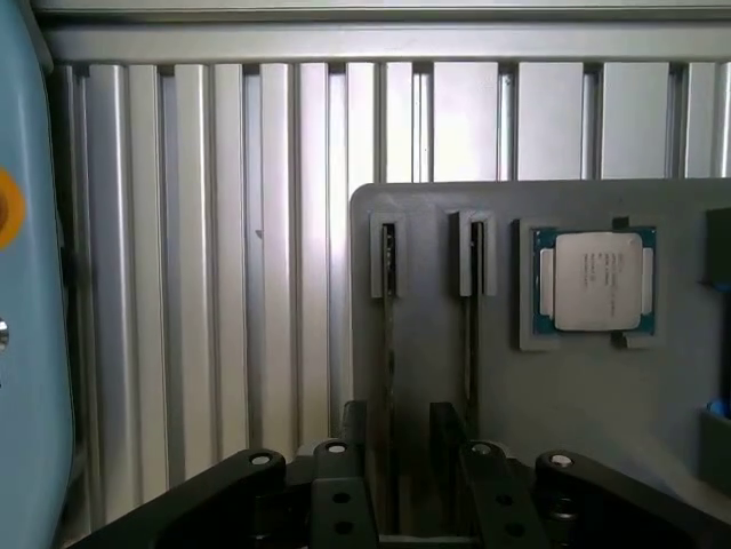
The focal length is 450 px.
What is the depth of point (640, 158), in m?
0.208
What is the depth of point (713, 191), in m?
0.202
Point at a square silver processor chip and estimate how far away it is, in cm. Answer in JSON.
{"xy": [597, 265], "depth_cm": 19.1}
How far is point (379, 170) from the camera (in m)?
0.211
